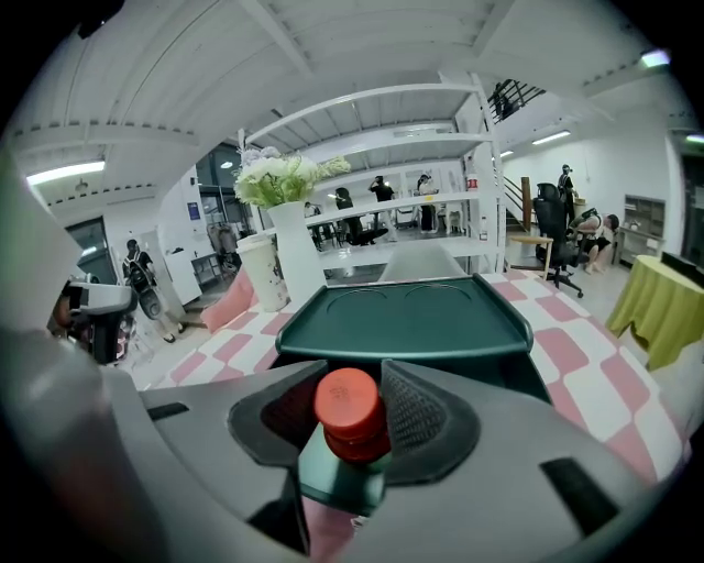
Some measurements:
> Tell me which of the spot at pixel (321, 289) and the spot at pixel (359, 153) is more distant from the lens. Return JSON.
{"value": "spot at pixel (359, 153)"}
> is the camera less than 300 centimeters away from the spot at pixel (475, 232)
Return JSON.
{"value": true}
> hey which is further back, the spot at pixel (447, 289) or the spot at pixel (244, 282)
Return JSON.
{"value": "spot at pixel (244, 282)"}
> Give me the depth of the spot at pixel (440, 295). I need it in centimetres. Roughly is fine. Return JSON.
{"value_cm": 20}
